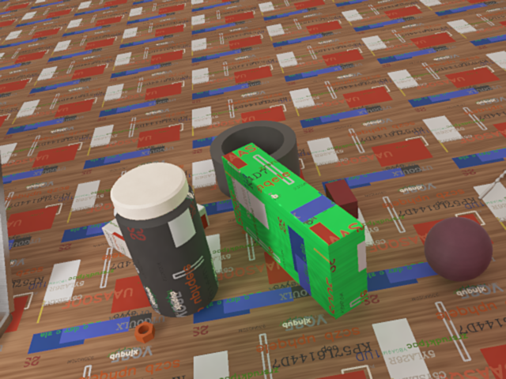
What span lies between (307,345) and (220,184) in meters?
0.247

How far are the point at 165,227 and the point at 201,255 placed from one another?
0.055 m

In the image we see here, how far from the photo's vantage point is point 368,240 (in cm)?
53.6

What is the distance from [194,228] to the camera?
44.9 centimetres

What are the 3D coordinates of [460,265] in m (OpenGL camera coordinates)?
(0.174, -0.064, -0.444)

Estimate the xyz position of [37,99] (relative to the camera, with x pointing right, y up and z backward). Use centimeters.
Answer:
(-39.3, 16.5, -96.7)

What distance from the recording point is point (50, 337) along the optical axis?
499 millimetres

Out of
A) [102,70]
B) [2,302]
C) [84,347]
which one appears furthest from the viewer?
[102,70]

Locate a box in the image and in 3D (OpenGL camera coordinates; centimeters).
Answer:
(299, 229), at (3.9, -3.4, -44.5)

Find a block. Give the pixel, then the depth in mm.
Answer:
[342,197], 560 mm

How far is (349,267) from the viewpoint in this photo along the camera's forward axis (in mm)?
438

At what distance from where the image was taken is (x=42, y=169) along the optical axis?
0.757m

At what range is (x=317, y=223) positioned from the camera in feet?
1.418

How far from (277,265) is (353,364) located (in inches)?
5.24

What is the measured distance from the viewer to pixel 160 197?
0.419 m

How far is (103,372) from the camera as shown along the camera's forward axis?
0.457m

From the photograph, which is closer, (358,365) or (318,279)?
(358,365)

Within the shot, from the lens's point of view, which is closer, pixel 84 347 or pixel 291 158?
pixel 84 347

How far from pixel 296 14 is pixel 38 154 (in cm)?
60.9
